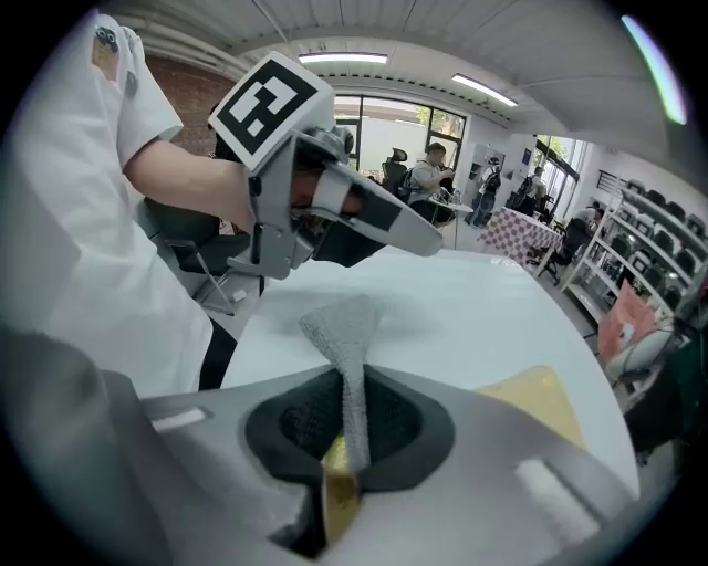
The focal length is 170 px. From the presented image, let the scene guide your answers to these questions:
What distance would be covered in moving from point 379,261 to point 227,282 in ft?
5.844

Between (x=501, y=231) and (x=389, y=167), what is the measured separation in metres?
1.708

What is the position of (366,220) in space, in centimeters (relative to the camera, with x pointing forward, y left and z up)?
(10.6, -0.8, 4.0)

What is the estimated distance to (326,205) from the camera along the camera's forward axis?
0.103m

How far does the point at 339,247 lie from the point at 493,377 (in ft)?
0.814

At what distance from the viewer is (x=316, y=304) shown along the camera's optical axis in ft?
0.789

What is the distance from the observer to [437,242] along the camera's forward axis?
120 mm

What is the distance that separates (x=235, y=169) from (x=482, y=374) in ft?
1.105

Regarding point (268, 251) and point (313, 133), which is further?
point (268, 251)

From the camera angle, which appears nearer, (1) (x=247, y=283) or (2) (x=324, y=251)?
(2) (x=324, y=251)

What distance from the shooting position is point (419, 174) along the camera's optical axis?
1.710m

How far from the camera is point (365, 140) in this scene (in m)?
3.248

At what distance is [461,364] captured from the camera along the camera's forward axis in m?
0.175

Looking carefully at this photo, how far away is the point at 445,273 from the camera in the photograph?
1.036 feet

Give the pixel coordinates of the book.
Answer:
(533, 396)

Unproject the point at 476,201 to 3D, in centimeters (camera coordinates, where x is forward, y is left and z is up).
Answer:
(338.5, -303.7, 199.4)

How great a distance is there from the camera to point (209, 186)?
10.4 cm

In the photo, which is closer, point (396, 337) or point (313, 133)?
point (313, 133)

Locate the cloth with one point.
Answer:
(346,343)
